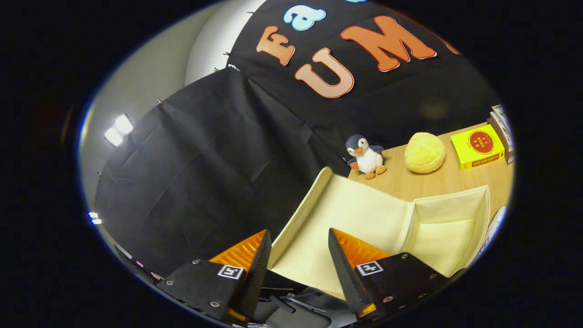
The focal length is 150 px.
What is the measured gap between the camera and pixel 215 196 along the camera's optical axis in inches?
30.30

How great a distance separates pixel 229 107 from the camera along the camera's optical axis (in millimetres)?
894

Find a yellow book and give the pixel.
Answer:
(478, 146)

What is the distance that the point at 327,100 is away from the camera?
0.826 meters

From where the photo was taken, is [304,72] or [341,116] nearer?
[304,72]

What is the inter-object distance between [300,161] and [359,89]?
68.8cm

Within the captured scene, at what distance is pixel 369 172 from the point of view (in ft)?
2.131

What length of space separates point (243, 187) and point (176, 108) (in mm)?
788

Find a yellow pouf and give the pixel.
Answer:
(424, 152)

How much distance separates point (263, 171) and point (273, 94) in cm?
68.8

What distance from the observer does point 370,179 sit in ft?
2.139

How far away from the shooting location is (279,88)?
3.073ft

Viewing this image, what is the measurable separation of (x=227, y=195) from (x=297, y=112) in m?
0.832

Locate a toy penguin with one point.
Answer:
[365,157]

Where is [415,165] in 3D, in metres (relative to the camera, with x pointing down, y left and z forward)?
(-0.019, -0.426, 0.415)

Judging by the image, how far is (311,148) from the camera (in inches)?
42.45

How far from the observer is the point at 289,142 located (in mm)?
1068

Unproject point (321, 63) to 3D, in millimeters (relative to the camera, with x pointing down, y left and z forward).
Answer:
(-674, -138, 609)

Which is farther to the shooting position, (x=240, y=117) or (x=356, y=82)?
(x=240, y=117)

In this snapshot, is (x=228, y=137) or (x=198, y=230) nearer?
(x=198, y=230)
